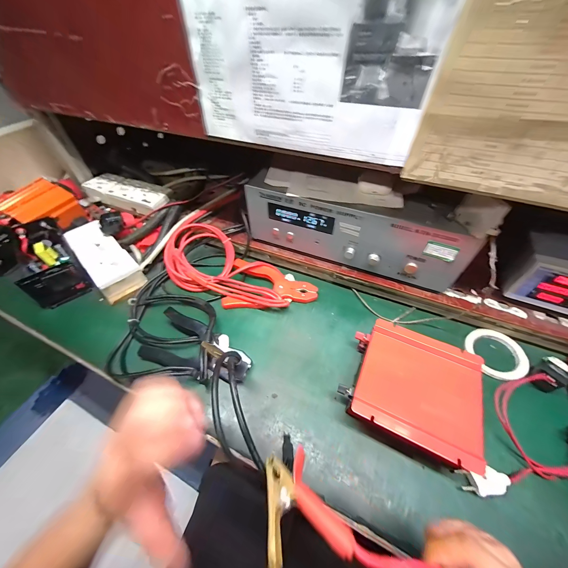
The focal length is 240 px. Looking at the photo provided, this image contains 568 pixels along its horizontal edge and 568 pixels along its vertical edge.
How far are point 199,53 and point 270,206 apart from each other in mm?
249

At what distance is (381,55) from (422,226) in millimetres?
242

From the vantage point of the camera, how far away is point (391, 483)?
337 millimetres

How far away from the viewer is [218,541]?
43.6 cm

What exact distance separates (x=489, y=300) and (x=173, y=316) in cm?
62.3

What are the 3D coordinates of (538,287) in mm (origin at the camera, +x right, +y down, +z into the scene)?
(448, 6, 423)

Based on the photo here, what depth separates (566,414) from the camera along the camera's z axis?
0.392m

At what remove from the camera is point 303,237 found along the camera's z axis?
52.5 centimetres

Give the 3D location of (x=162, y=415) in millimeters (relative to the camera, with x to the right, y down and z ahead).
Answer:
(-99, 107, 195)

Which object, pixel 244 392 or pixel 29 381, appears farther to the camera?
pixel 29 381

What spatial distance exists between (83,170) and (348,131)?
80.2cm

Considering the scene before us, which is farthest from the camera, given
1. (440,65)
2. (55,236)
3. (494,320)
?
(55,236)

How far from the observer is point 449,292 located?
1.603ft

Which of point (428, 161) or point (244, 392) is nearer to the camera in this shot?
point (428, 161)

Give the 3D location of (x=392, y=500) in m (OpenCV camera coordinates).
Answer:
(0.146, 0.292, 0.325)

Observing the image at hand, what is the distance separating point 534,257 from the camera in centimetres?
40.5

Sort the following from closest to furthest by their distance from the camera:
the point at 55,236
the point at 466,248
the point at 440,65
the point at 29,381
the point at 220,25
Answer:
the point at 440,65
the point at 220,25
the point at 466,248
the point at 55,236
the point at 29,381

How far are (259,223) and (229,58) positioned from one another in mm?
279

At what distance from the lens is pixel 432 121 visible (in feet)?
0.924

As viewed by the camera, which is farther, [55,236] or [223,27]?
[55,236]

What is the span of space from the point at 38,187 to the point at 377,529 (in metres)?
1.037

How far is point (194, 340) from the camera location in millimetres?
468

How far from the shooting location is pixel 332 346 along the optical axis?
48.2 centimetres
